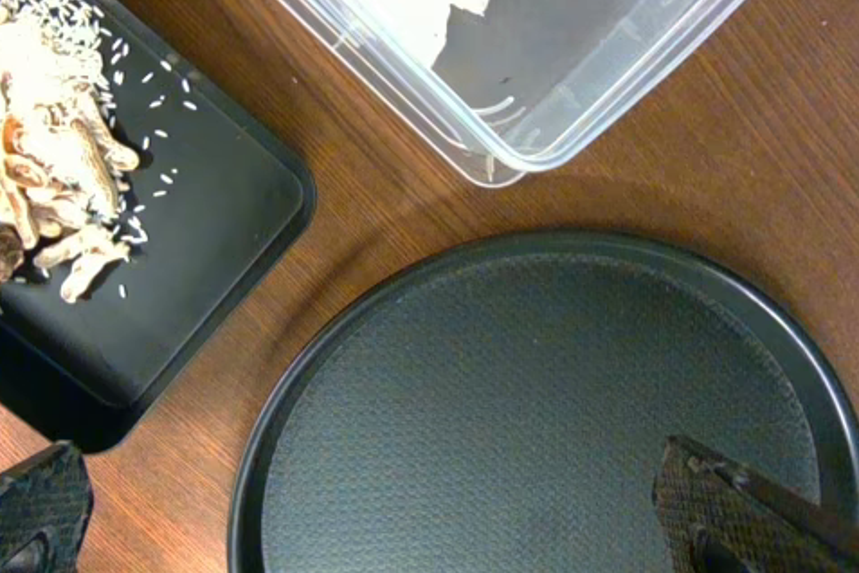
In the photo, does the shallow black tray at column 78, row 363 appear to the left of the hand?
Answer:
yes
Give me the fingertip distance to the round black tray at column 478, row 406. Reply in plain English.
Answer:
The distance separating the round black tray at column 478, row 406 from the fingertips is 249 millimetres.
how far ahead of the gripper tips is the shallow black tray at column 78, row 363 along its axis
Reply in plain English.
Answer:
For the fingertips to be even with the shallow black tray at column 78, row 363, the arm must advance 194 millimetres.
